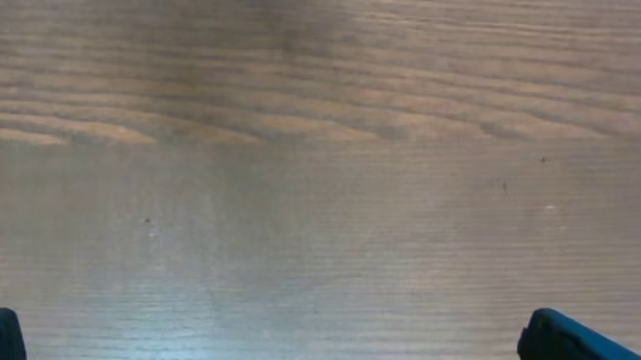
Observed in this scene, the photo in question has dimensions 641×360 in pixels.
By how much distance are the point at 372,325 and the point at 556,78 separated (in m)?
0.241

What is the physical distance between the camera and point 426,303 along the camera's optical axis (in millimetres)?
380

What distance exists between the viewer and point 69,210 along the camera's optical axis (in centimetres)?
34.2

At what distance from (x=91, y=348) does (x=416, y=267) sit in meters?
0.232

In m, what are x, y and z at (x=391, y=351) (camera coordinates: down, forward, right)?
(0.119, 0.371, 0.048)

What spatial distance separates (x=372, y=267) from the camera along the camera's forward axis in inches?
14.81

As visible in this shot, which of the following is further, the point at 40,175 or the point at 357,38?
the point at 357,38

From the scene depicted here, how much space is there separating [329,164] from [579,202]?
19.5 cm

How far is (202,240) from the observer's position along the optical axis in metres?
0.356

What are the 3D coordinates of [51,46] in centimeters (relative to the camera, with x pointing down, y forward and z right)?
(-9.7, 35.2, -19.6)

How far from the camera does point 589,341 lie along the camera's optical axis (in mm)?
83

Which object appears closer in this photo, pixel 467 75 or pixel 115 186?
pixel 115 186

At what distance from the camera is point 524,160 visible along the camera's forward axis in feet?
1.338

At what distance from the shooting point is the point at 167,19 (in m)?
0.371

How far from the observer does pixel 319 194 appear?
376 mm

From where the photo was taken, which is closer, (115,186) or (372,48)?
(115,186)

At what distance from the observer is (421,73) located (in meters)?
0.402

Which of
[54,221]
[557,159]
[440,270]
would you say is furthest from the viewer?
[557,159]

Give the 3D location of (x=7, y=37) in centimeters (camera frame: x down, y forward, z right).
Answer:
(-10.3, 34.7, -22.7)

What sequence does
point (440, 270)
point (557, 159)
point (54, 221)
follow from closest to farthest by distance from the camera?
point (54, 221) < point (440, 270) < point (557, 159)

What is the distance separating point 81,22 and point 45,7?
3.0 cm

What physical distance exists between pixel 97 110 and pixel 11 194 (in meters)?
0.082

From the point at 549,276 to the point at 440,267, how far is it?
0.275 feet
